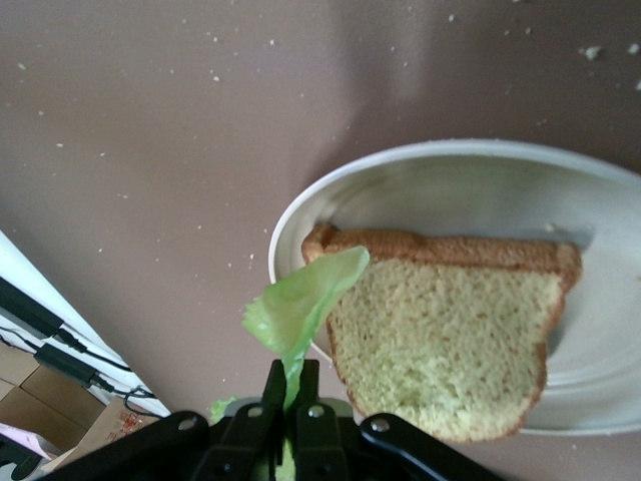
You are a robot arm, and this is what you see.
Input: distance the spot at pixel <275, 188> and the bread slice at <451, 336>
(in centimeters)
Output: ~11.3 cm
Input: If I'm looking through this camera, how far away is the spot at pixel <441, 237>? (in centimeters)
Output: ~17.0 cm
Input: From the spot at pixel <441, 237>, how far is the spot at pixel <144, 318>? (in centimeters)
Output: ~34.3 cm
Input: How far is the bread slice at <451, 336> from where the picture was taken? (in centimeters)
Output: ~18.6 cm
Input: what's the gap in depth from the spot at pixel <144, 318> to the spot at pixel <23, 380>
(in centimeters)
Output: ~38.9 cm
Input: 90 cm — is the spot at pixel <79, 267> closer than that to the camera? (yes/no)
Output: yes
Input: Estimate how far from the lens the spot at pixel <247, 126> is. (in centimeters)
Output: ~17.6 cm
Input: The spot at pixel <275, 188> is it farther from camera than the spot at pixel <48, 402>? (yes/no)
Output: no
